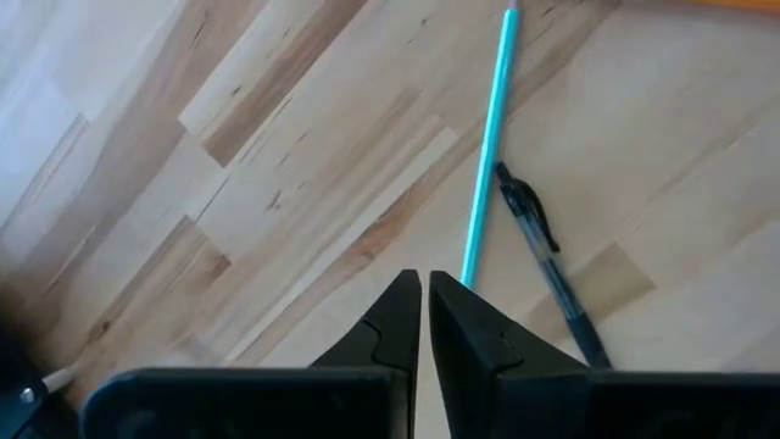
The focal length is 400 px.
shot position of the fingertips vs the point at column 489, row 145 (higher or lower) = lower
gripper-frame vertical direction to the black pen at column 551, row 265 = down
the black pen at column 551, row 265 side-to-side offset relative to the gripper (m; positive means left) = -0.072
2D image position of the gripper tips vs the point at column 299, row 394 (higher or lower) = higher
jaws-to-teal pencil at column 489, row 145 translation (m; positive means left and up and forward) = -0.040, 0.023, 0.112
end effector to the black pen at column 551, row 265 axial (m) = 0.089
